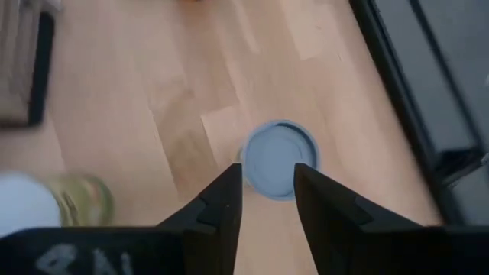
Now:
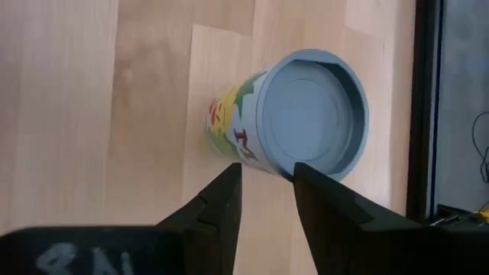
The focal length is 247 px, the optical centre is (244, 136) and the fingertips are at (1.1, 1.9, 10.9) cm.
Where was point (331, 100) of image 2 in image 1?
[296, 145]
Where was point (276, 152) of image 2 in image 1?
[264, 187]
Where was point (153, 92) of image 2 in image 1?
[195, 168]
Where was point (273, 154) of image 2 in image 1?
[263, 188]
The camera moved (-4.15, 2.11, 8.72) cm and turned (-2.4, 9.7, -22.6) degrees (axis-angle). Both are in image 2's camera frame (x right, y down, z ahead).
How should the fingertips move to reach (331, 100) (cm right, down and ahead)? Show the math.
Match in image 1: (296, 145)
Lens distortion: small
Corrected for the turn = (296, 145) rotated by (2.4, -9.7, 22.6) degrees = (249, 146)
Disparity in x = 249 - 331 = -82 px
Pixels from centre = 249 - 244 = 5 px
Depth = (focal length * move right - pixels from centre * move ahead) / disparity = (247 * (-4.15) - 5 * 8.72) / (-82) = (-1025.05 - 43.6) / (-82) = -1068.65 / (-82) = 13.0 cm
Right of the camera = (x - centre x) * depth / focal length = (331 - 244) * 13.0 / 247 = 4.6 cm
Down from the camera = (y - centre y) * depth / focal length = (100 - 136) * 13.0 / 247 = -1.9 cm
From the fingertips = (right, down, depth) - fingertips = (4.6, -1.9, 13.0) - (1.1, 1.9, 10.9) = (3.5, -3.8, 2.1) cm
Is that point where the fingertips would close? no
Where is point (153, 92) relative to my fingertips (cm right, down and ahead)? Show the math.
Match in image 1: (195, 168)
Lens distortion: small
Corrected for the turn = (195, 168) rotated by (2.4, -9.7, 22.6) degrees = (144, 128)
Disparity in y = 128 - 92 = 36 px
Pixels from centre = 128 - 136 = -8 px
Depth = (focal length * move down - pixels from centre * move ahead) / disparity = (247 * 2.11 - (-8) * 8.72) / 36 = (521.17 - (-69.76)) / 36 = 590.93 / 36 = 16.4 cm
Right of the camera = (x - centre x) * depth / focal length = (153 - 244) * 16.4 / 247 = -6.0 cm
Down from the camera = (y - centre y) * depth / focal length = (92 - 136) * 16.4 / 247 = -2.9 cm
From the fingertips = (right, down, depth) - fingertips = (-6.0, -2.9, 16.4) - (1.1, 1.9, 10.9) = (-7.1, -4.8, 5.5) cm
Is that point where the fingertips would close? no
